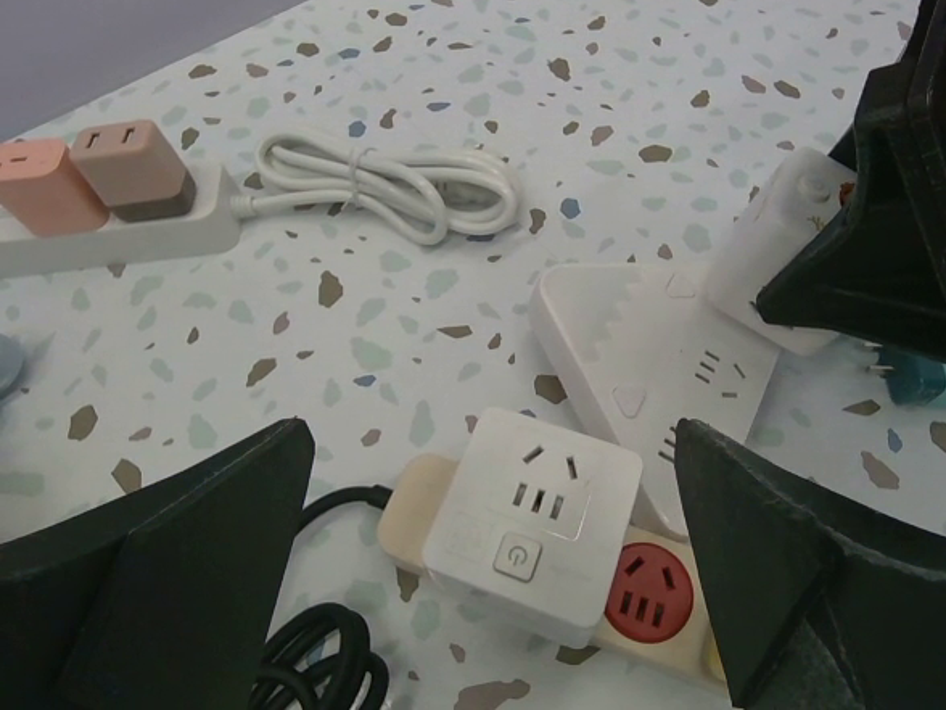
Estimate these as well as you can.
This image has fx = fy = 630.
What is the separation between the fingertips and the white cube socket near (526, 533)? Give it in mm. 64 millimetres
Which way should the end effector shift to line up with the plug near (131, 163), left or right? left
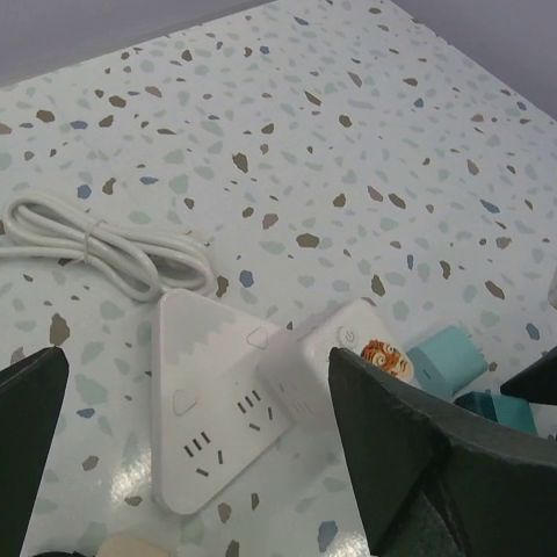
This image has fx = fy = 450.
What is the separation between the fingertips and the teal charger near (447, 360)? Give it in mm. 252 millimetres
